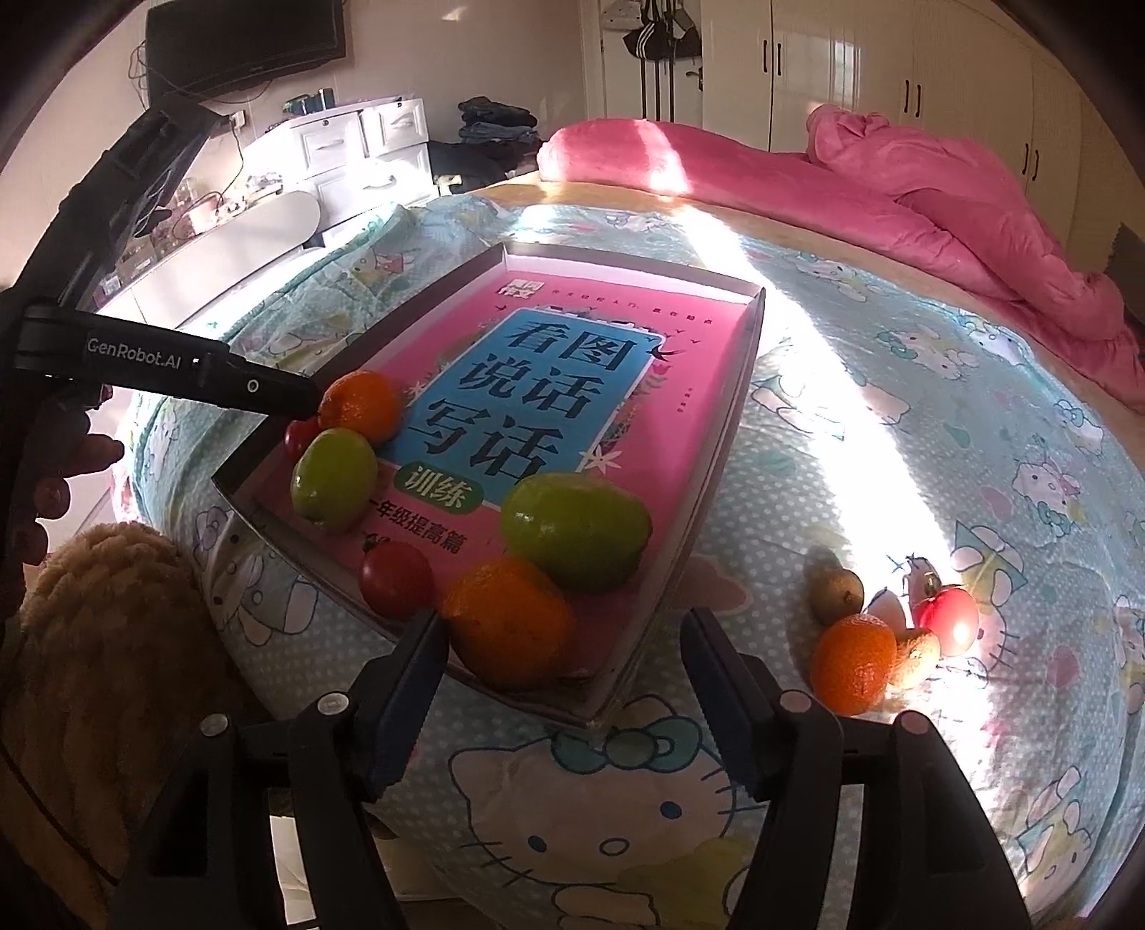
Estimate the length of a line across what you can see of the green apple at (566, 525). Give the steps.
True size ≈ 5.1 cm
Endpoints: (508, 495), (638, 562)
Apparent size = sqrt((638 - 508)^2 + (562 - 495)^2) = 146 px
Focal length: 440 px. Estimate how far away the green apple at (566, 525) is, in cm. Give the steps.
Depth = focal length * true size / apparent size = 440 * 5.1 / 146 = 15.4 cm
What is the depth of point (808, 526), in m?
0.18
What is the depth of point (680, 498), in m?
0.19
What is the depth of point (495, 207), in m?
0.51
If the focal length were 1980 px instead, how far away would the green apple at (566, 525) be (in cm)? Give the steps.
Depth = focal length * true size / apparent size = 1980 * 5.1 / 146 = 69.2 cm
